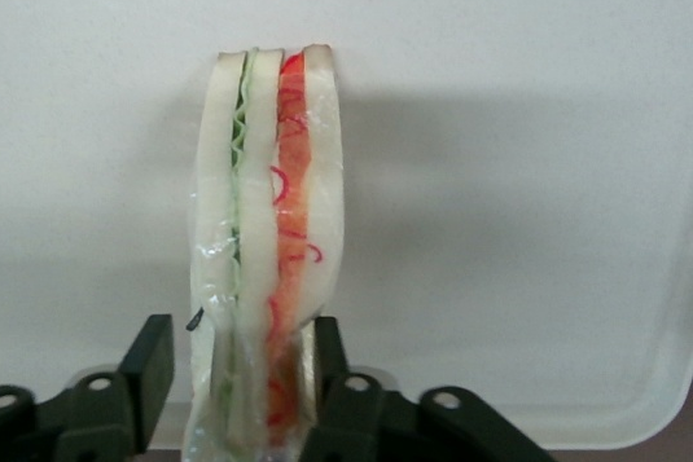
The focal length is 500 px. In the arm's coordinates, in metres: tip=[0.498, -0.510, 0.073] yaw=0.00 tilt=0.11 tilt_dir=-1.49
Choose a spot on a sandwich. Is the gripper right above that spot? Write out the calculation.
Sandwich: at (266, 197)
Going straight down, the gripper lands at: (244, 339)
Gap right in the picture ≈ 0.008 m
Gap up in the picture ≈ 0.047 m
Picture right, in the arm's axes = (cos(yaw), sin(yaw)) = (cos(0.00), sin(0.00)) = (1.000, 0.000)
Picture up, in the arm's axes = (-sin(yaw), cos(yaw)) = (0.000, 1.000)
Move = gap right * picture right + gap up * picture up = 0.008 * (1.000, 0.000) + 0.047 * (0.000, 1.000) = (0.008, 0.047) m
Goal = tip + move = (0.498, -0.510) + (0.008, 0.047) = (0.506, -0.463) m
Distance to move = sqrt(0.008^2 + 0.047^2) = 0.048 m
Lined up (within 0.02 m)? 0.048 >= 0.02, so no
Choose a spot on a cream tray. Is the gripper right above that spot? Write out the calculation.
Cream tray: at (20, 119)
Going straight down, the gripper lands at: (244, 339)
Gap right in the picture ≈ -0.096 m
Gap up in the picture ≈ 0.063 m
Picture right, in the arm's axes = (cos(yaw), sin(yaw)) = (cos(0.00), sin(0.00)) = (1.000, 0.000)
Picture up, in the arm's axes = (-sin(yaw), cos(yaw)) = (0.000, 1.000)
Move = gap right * picture right + gap up * picture up = -0.096 * (1.000, 0.000) + 0.063 * (0.000, 1.000) = (-0.096, 0.063) m
Goal = tip + move = (0.498, -0.510) + (-0.096, 0.063) = (0.402, -0.447) m
Distance to move = sqrt((-0.096)^2 + 0.063^2) = 0.115 m
Lined up (within 0.02 m)? 0.115 >= 0.02, so no
